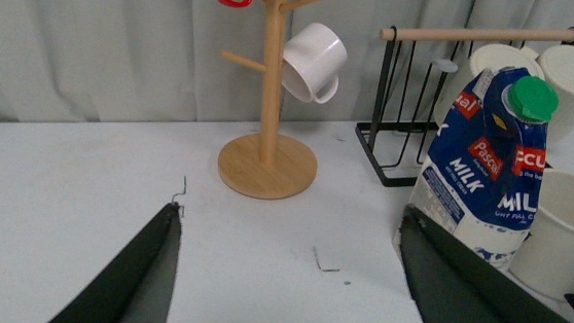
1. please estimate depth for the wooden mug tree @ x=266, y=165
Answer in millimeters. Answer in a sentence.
The camera is separated from the wooden mug tree @ x=266, y=165 by 512 millimeters.
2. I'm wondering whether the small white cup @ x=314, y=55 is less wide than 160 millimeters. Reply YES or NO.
YES
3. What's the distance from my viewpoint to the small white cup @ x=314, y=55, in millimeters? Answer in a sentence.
In this image, the depth of the small white cup @ x=314, y=55 is roughly 450 millimeters.
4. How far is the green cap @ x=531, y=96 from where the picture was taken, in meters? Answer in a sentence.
Along the camera's viewing axis, the green cap @ x=531, y=96 is 0.272 meters out.
